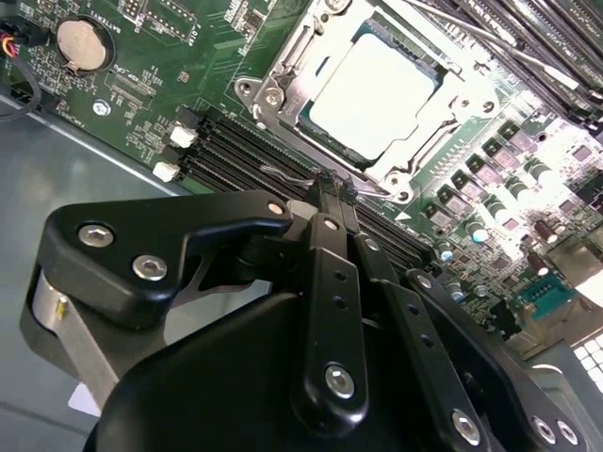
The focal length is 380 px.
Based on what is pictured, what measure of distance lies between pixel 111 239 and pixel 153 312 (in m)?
0.017

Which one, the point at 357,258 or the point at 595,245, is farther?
the point at 595,245

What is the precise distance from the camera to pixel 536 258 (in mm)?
204

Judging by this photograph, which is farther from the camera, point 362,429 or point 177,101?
point 177,101

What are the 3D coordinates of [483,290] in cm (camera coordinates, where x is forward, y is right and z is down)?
(22.1, 10.9, 4.0)

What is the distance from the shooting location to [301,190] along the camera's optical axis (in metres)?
0.192

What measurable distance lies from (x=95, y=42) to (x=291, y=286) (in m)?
0.135

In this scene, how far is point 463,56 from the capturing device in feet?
0.506

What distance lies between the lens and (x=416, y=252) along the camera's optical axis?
0.209m

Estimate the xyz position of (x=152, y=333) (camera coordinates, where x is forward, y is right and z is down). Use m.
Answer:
(0.071, -0.028, 0.021)

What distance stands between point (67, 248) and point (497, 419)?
0.096 meters

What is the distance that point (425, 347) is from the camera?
8.0 centimetres

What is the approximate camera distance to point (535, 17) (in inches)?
5.71

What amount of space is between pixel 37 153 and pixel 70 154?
0.053 feet

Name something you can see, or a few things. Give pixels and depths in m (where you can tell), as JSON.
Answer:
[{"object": "green circuit board", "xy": [141, 104], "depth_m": 0.174}, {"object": "thin wire locking lever", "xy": [275, 170]}, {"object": "round coin battery", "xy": [80, 44], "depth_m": 0.155}, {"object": "cpu cover", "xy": [283, 66], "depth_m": 0.156}]

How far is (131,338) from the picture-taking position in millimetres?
68

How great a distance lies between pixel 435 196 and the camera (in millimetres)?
192

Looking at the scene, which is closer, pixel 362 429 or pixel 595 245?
pixel 362 429
